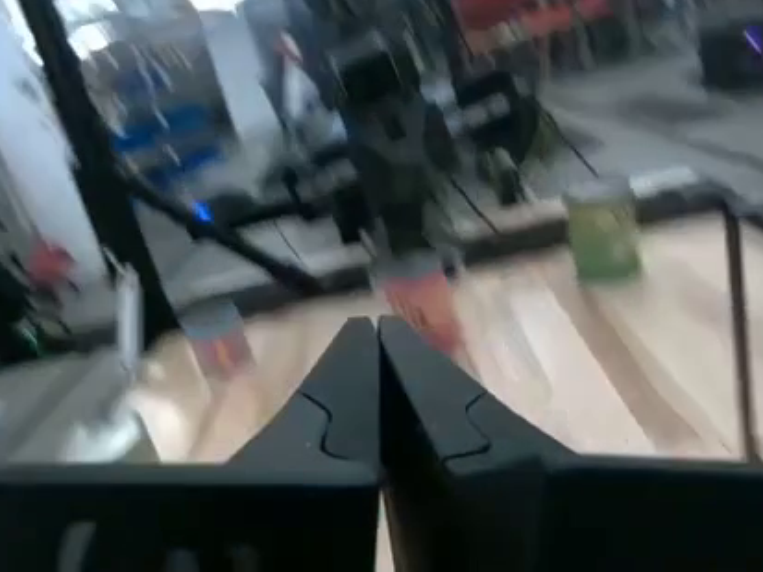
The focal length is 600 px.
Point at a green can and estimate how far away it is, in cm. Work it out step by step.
Position in the image: (601, 203)
Edges: (597, 182), (609, 279)
Span in the image = √((609 − 597)² + (279 − 182)²) = 98 px
Physical span ≈ 10.1 cm
Distance = focal length × physical span ÷ span in the image = 600 × 10.1 ÷ 98 = 61.8 cm
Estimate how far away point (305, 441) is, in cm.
6.2
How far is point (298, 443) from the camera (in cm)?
6.1
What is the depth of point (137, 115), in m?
3.452
